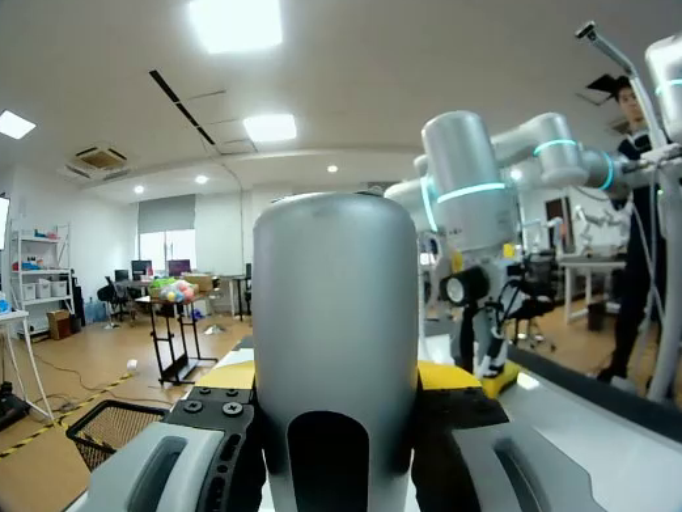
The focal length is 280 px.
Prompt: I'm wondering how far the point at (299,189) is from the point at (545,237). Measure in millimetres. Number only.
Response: 4849

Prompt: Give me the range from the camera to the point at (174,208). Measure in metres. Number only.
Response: 4.680

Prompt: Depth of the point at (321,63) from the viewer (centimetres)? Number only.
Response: 197.3

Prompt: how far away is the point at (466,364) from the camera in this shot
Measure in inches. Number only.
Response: 14.1

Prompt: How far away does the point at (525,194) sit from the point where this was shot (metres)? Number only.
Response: 4.352

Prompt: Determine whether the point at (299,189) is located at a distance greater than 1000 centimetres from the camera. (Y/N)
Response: N

